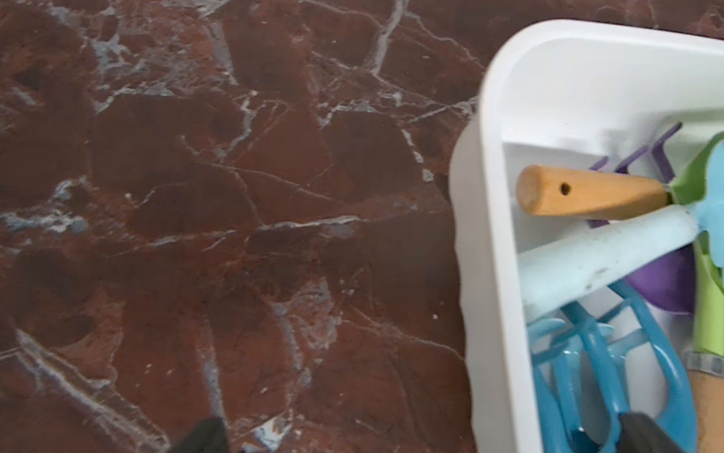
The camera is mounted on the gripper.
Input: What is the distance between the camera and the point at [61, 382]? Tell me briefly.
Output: I'd estimate 0.19m.
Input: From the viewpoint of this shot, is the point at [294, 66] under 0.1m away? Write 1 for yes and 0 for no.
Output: 0
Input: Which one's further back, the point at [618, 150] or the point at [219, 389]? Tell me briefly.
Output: It's the point at [618, 150].
